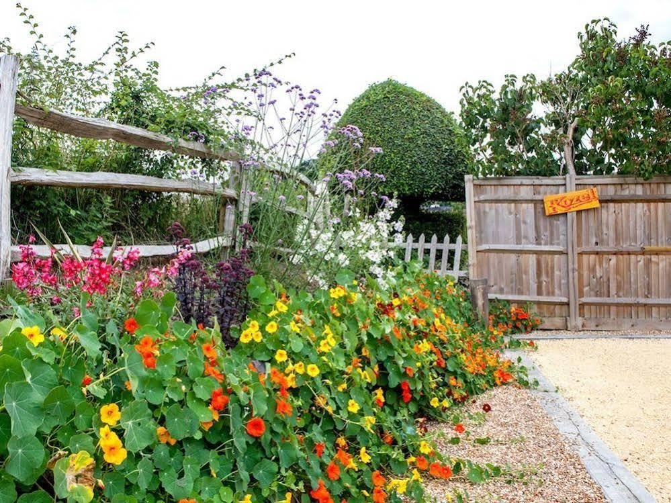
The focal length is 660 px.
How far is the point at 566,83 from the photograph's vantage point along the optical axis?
27.7 ft

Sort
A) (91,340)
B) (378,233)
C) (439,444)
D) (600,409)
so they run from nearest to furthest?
(91,340) < (439,444) < (600,409) < (378,233)

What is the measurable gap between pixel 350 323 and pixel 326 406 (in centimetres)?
63

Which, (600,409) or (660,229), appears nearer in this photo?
(600,409)

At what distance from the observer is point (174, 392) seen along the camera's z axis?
1887mm

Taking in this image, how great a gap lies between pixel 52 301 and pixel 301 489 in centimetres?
134

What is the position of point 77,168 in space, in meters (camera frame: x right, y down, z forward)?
(-2.04, -0.66, 5.22)

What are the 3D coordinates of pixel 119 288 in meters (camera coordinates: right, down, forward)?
(-0.93, 0.16, 2.83)

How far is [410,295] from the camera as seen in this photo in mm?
4312

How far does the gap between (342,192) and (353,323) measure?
248 centimetres

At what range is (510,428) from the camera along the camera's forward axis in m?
3.82

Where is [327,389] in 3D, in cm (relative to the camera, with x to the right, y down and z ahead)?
(-3, 57, 274)

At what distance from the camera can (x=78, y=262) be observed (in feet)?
8.51

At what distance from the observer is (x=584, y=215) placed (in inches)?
320

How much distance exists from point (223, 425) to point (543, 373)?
405 cm

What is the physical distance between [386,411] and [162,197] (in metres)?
3.26

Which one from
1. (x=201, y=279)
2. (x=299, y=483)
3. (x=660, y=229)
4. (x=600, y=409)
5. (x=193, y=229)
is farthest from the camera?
(x=660, y=229)

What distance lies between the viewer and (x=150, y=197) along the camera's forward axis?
564cm

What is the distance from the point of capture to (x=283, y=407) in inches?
87.9

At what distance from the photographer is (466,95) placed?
8.37 meters

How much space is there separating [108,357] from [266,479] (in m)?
0.66

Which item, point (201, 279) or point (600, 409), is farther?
point (600, 409)

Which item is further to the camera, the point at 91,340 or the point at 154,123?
the point at 154,123
